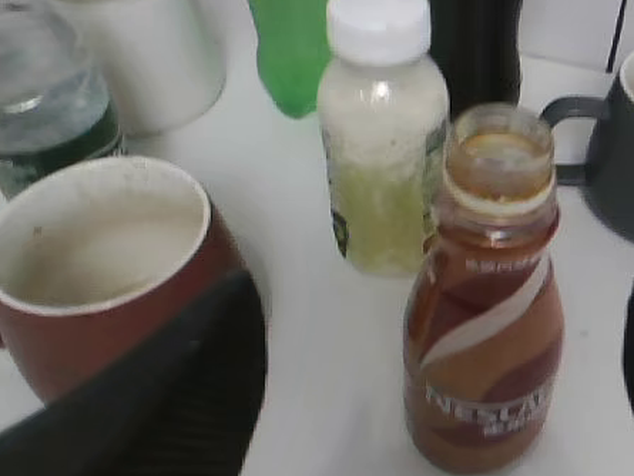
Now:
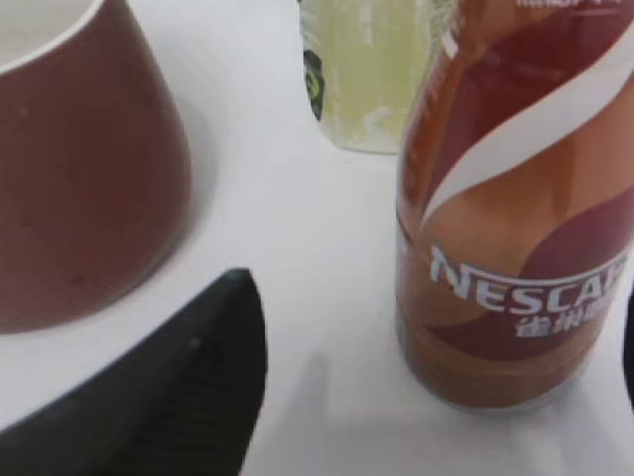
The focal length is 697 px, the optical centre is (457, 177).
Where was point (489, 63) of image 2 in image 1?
[453, 294]
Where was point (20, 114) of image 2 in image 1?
[169, 308]
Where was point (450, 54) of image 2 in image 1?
[431, 281]
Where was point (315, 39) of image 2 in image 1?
[342, 208]
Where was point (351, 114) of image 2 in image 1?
[368, 255]
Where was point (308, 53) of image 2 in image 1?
[336, 214]
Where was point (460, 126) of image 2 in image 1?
[440, 322]
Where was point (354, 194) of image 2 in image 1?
[372, 312]
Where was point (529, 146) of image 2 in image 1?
[479, 335]
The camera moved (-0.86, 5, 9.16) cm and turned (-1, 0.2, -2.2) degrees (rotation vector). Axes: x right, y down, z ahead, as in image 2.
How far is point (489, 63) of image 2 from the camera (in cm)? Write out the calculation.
Match in image 1: (453, 294)
Lens distortion: small
With the camera's turn undone = (453, 294) rotated by (1, -0.2, 2.2) degrees = (446, 281)
Parallax in y = 281 - 63 = 218 px
Pixels from centre = 281 - 177 = 104 px
Depth = (focal length * move down - pixels from centre * move ahead) / parallax = (697 * 5 - 104 * 9.16) / 218 = (3485 - 952.64) / 218 = 2532.36 / 218 = 11.6 cm
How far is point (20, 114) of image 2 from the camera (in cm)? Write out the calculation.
Match in image 1: (169, 308)
Lens distortion: small
With the camera's turn undone = (169, 308) rotated by (1, -0.2, 2.2) degrees = (162, 284)
Parallax in y = 284 - 114 = 170 px
Pixels from centre = 284 - 177 = 107 px
Depth = (focal length * move down - pixels from centre * move ahead) / parallax = (697 * 5 - 107 * 9.16) / 170 = (3485 - 980.12) / 170 = 2504.88 / 170 = 14.7 cm
